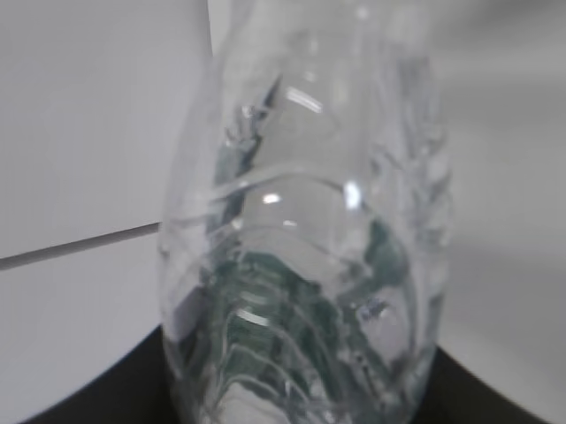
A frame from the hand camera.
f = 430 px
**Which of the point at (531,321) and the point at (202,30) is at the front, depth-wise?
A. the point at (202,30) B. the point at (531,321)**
B

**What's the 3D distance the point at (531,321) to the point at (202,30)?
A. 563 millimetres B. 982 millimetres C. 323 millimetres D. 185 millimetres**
C

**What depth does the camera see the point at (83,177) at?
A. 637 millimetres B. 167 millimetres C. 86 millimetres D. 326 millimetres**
D

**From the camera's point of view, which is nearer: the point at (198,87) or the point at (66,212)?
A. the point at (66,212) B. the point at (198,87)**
A

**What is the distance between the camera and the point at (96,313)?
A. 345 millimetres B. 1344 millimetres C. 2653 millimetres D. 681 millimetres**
A

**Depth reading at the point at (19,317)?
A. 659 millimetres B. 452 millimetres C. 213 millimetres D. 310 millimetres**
D

